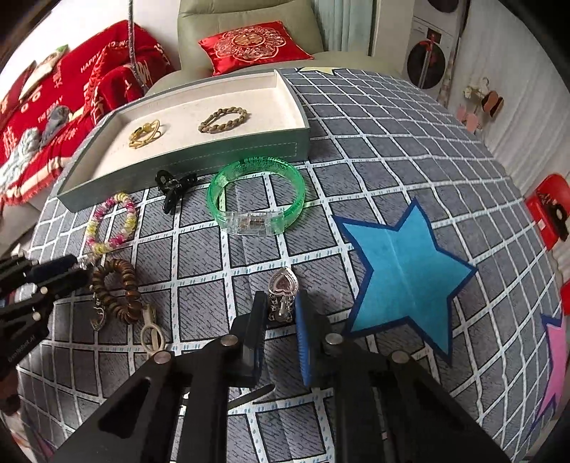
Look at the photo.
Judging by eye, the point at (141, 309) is 11.8 cm from the camera.
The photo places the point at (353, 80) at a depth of 32.6 cm.
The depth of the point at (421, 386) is 5.0 cm.
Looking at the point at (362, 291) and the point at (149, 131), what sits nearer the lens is the point at (362, 291).
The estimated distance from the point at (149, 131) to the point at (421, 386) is 35.9 cm.
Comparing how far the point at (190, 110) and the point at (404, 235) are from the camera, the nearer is the point at (404, 235).
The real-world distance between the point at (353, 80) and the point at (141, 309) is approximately 48.2 cm.
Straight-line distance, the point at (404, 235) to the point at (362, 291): 5.9 cm.
